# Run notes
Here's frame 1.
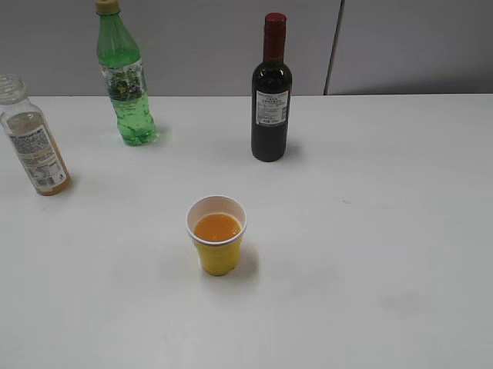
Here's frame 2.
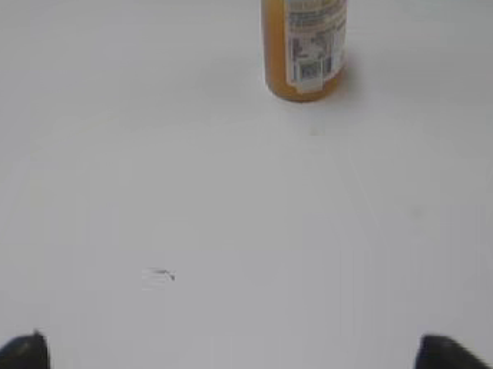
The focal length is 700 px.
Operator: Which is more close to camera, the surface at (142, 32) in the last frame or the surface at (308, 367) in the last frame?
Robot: The surface at (308, 367) in the last frame.
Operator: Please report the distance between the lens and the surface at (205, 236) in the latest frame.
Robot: 41.0 cm.
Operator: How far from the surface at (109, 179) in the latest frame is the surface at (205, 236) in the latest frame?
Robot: 7.7 cm.
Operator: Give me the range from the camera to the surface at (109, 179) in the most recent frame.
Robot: 43.9 cm.
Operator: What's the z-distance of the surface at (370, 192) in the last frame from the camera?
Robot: 42.4 cm.
